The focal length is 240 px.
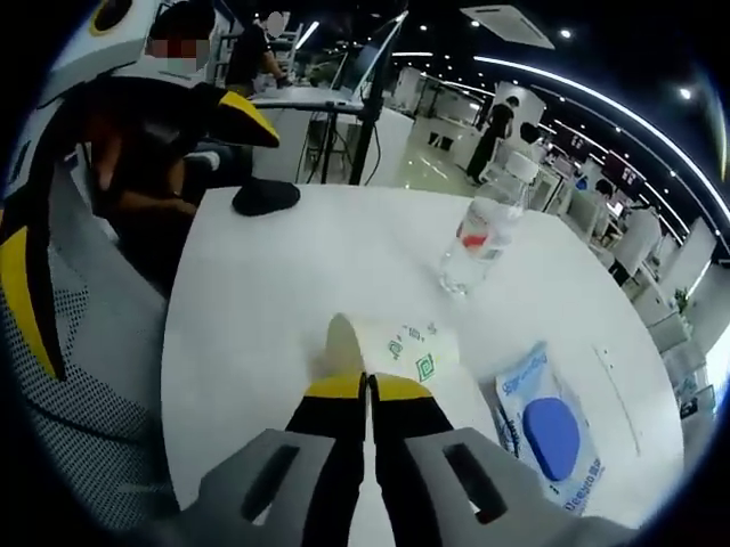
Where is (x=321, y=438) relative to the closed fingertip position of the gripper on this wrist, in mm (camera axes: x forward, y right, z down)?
(-73, -25, -8)

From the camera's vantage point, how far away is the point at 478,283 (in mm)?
270

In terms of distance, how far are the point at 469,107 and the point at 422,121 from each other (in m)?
1.176

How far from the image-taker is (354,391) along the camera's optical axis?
8.6 centimetres

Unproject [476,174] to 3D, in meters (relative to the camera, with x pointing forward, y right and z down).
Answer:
(3.119, 1.585, -1.388)

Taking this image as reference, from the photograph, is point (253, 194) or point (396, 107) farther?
point (396, 107)

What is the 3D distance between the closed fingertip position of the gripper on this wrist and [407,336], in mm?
34

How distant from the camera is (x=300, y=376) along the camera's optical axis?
0.566ft

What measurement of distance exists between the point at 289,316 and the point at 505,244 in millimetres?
229

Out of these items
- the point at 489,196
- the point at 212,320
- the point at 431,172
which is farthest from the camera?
the point at 431,172

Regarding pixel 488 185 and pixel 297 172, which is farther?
pixel 297 172

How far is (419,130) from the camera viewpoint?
14.796ft

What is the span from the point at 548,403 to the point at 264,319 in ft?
0.993

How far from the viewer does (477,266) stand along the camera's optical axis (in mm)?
245

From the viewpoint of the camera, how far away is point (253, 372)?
0.164 m

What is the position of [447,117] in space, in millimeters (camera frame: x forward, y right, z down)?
(4338, 1732, -3314)

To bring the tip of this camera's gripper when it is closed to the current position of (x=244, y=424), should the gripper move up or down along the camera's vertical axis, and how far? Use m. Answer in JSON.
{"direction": "down", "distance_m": 0.058}

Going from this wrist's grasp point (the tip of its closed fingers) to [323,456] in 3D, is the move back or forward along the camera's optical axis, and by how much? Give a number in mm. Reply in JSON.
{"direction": "back", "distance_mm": 81}

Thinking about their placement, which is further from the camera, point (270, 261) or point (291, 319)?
point (270, 261)

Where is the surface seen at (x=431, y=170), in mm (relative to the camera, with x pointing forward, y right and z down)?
(3112, 885, -1386)

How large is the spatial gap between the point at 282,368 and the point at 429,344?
0.116 metres

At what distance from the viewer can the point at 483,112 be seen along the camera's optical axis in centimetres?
406.5

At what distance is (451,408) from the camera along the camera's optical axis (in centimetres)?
17.7

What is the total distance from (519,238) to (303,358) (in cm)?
50.4

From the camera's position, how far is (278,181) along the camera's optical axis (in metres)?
0.336

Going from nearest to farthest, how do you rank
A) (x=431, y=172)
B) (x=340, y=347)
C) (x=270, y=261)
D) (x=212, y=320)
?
(x=340, y=347)
(x=212, y=320)
(x=270, y=261)
(x=431, y=172)

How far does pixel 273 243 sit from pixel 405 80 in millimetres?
5694
